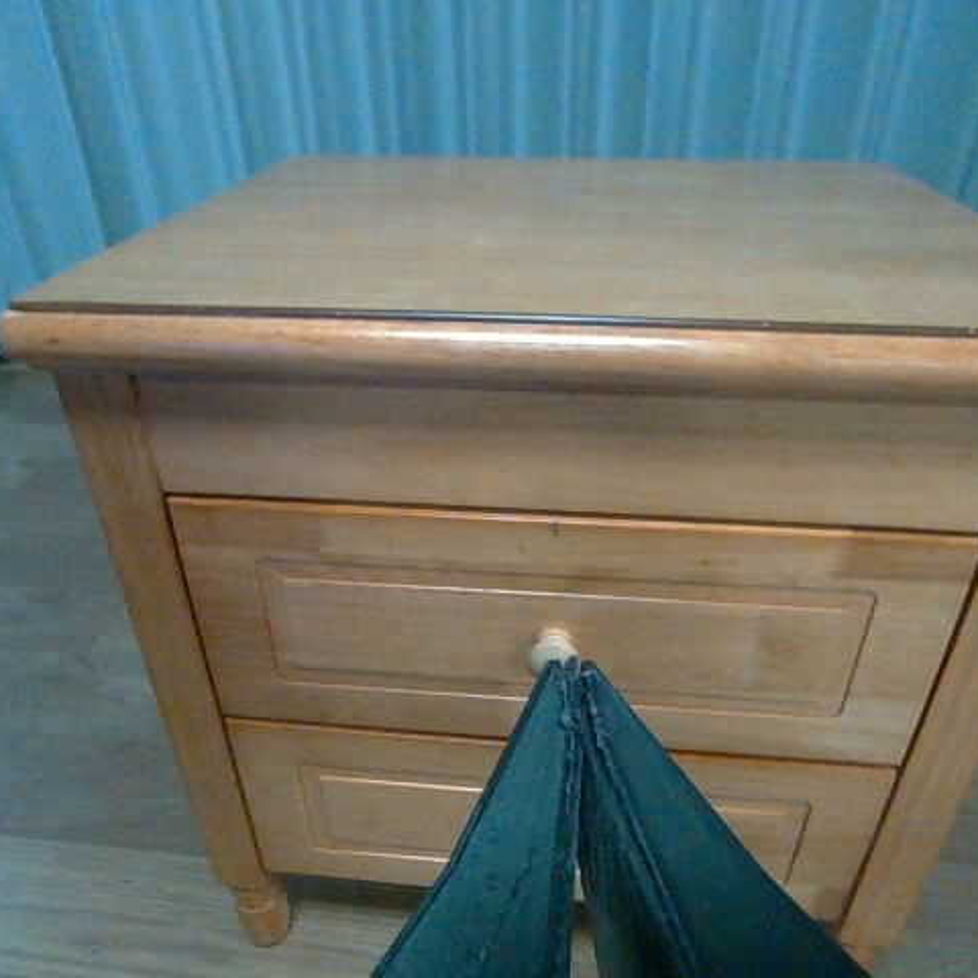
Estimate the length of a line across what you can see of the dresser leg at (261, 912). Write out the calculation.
True span ~ 3.5 cm
Edges: (240, 919), (289, 903)
Apparent span = sqrt((289 - 240)**2 + (919 - 903)**2) = 52 px
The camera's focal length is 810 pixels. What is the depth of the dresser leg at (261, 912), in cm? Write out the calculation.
Depth = focal length * true span / apparent span = 810 * 3.5 / 52 = 54.5 cm
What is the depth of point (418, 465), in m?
0.360
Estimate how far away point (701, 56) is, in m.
1.050
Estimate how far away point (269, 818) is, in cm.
51.0
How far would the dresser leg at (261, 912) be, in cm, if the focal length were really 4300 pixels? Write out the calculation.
Depth = focal length * true span / apparent span = 4300 * 3.5 / 52 = 289.4 cm
